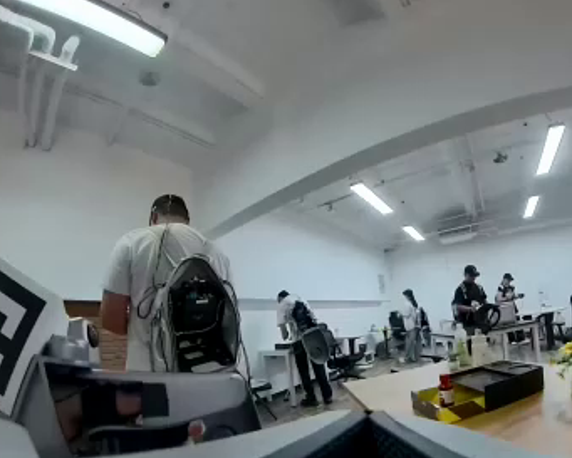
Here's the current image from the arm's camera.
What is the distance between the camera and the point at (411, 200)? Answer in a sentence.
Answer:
Relative to the camera, the point at (411, 200) sits at a depth of 4.69 m.
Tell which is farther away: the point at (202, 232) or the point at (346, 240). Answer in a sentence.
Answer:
Out of the point at (202, 232) and the point at (346, 240), the one further from the camera is the point at (346, 240).
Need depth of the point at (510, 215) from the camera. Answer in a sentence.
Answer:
The distance from the camera to the point at (510, 215) is 4.16 m.
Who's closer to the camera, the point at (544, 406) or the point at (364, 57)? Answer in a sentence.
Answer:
For the point at (544, 406) versus the point at (364, 57), closer to the camera is the point at (544, 406).
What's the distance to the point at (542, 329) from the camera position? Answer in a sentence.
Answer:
The camera is separated from the point at (542, 329) by 2.71 m.
